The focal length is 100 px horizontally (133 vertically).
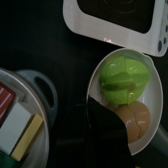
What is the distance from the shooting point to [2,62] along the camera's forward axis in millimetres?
130

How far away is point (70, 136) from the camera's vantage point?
7.0cm
